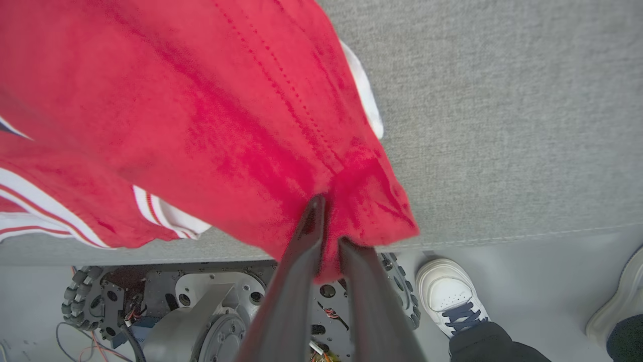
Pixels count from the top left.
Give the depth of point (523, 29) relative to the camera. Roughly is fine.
Maybe 4 in.
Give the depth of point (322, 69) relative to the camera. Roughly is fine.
Maybe 4 in.
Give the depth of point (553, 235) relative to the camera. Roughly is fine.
Maybe 5 in.
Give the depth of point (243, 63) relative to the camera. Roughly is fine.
Maybe 4 in.
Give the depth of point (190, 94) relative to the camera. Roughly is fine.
Maybe 4 in.
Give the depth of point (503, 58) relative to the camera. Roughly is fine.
Maybe 4 in.
